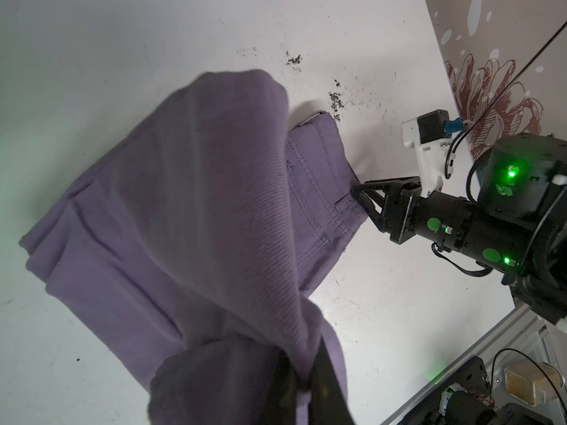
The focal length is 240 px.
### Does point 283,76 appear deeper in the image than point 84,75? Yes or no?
yes

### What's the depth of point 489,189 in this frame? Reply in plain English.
Maybe 8.0in.

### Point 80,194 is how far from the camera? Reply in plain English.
I'd estimate 10.7in.

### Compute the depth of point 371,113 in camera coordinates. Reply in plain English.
Roughly 16.1in.

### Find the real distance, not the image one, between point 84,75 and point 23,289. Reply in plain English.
~9.2in

